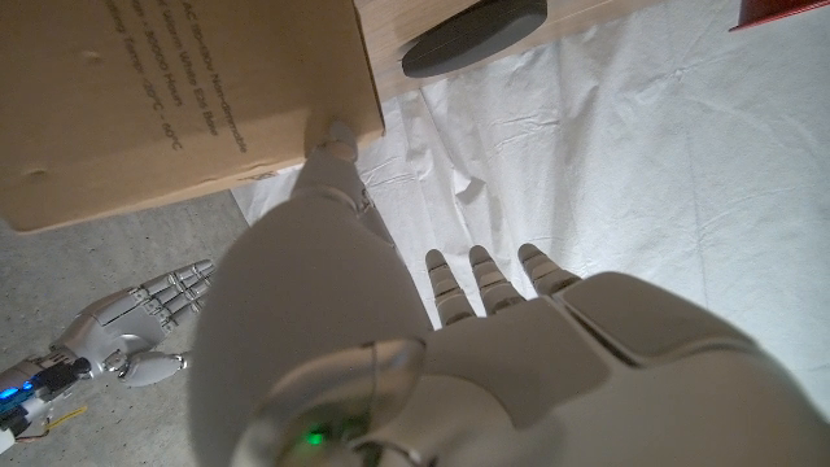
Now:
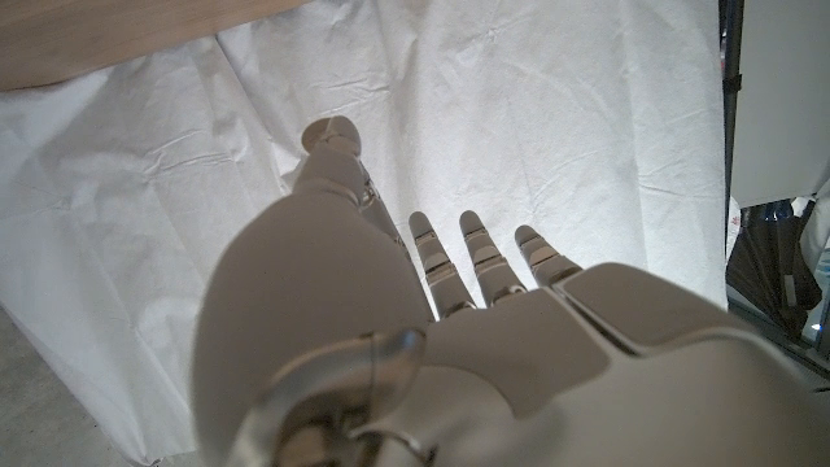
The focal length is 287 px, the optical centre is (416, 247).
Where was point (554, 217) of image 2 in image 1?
[722, 247]
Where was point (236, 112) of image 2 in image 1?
[427, 144]
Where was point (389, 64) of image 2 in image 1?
[564, 104]
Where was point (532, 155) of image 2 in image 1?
[707, 187]
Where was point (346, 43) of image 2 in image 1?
[525, 87]
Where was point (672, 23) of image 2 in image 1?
out of view
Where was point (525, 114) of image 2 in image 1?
[706, 149]
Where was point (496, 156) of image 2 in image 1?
[663, 186]
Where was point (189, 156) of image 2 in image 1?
[388, 175]
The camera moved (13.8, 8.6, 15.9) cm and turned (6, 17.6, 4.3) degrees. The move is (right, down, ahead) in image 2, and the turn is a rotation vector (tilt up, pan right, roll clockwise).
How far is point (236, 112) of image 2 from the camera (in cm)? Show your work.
Same point in image 1: (427, 144)
Lens distortion: small, but non-square pixels can throw off triangulation
Depth by eye: about 55.4 cm
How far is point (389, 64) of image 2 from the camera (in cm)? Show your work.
Same point in image 1: (564, 104)
Lens distortion: small, but non-square pixels can throw off triangulation
Depth by eye: about 51.9 cm
